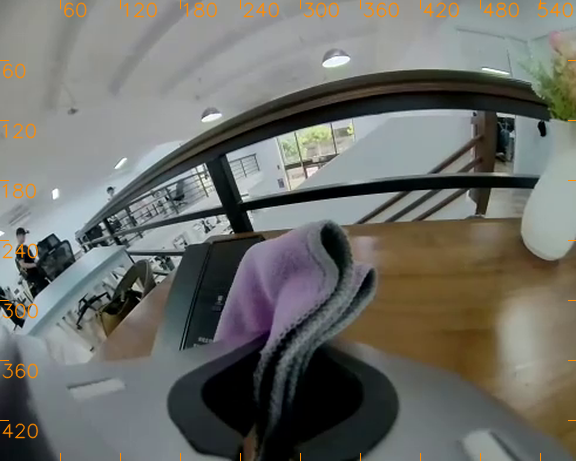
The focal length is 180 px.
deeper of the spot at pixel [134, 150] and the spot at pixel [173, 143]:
spot at pixel [173, 143]
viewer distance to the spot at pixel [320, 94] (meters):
0.4
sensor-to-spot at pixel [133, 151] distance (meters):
4.3
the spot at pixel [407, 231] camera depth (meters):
0.4
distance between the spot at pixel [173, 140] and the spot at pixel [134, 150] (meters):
1.3
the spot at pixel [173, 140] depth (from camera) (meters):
5.1
